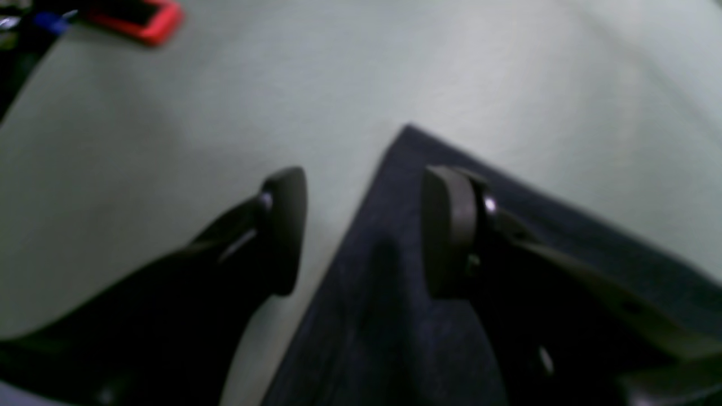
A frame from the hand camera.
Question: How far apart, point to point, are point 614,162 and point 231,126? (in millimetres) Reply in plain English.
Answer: Roughly 218 millimetres.

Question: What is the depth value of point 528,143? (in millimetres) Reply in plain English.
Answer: Somewhere near 176 millimetres.

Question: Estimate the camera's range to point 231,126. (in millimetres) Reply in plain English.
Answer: Depth: 171 millimetres.

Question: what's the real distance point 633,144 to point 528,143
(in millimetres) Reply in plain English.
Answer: Straight line: 64 millimetres.

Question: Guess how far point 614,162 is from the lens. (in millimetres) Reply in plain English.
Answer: The depth is 174 millimetres.

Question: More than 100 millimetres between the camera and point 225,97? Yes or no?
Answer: yes

